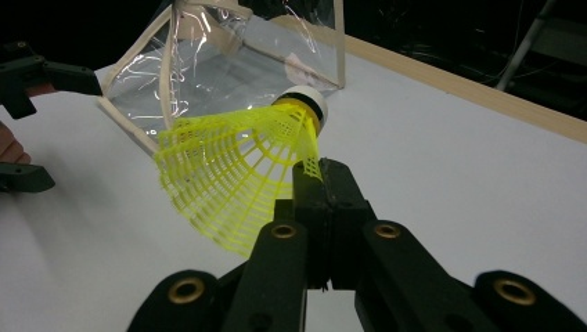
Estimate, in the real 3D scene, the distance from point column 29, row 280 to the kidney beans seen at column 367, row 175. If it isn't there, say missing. missing
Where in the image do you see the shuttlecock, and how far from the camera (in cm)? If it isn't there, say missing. column 238, row 173, 14 cm
